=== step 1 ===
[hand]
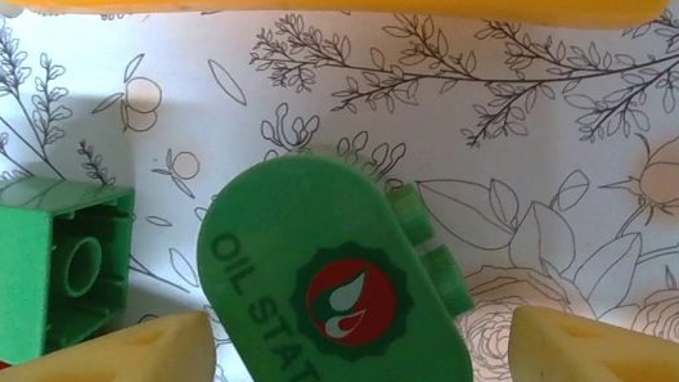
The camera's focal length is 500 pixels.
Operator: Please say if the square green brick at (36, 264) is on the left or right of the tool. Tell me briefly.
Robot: Should be left.
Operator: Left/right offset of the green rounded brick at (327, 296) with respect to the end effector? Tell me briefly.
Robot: Maybe 6 mm to the left.
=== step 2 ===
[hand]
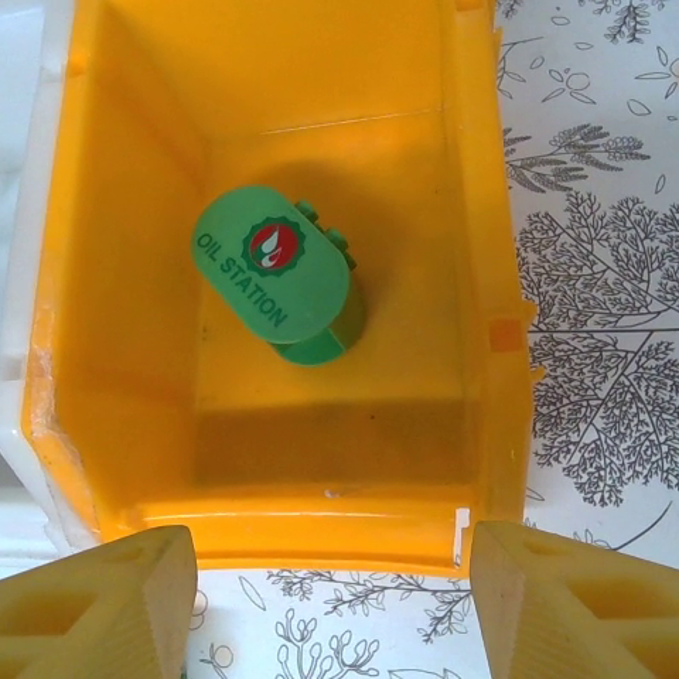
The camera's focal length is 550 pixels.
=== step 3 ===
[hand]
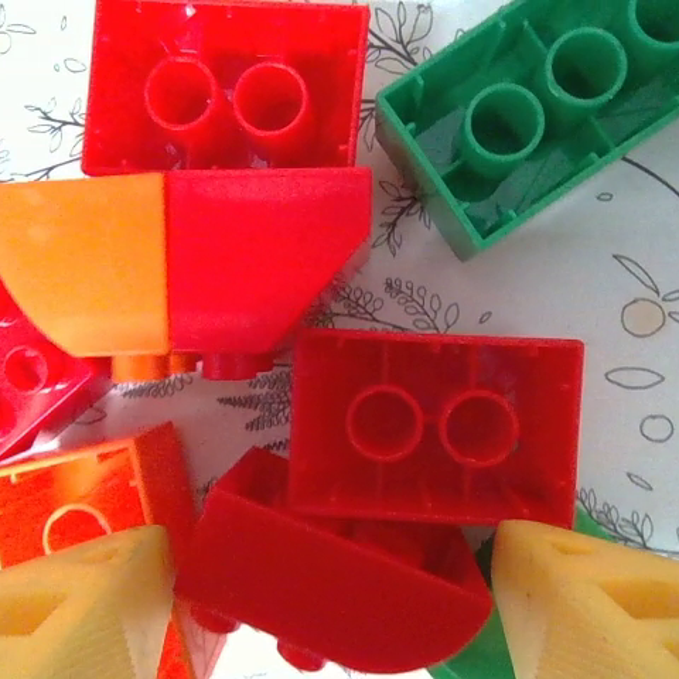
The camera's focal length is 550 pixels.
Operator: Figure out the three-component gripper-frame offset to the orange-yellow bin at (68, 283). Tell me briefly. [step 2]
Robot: 70 mm to the left, 23 mm up and 72 mm forward to get there.
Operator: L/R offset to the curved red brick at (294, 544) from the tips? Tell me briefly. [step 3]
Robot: That's 6 mm to the left.
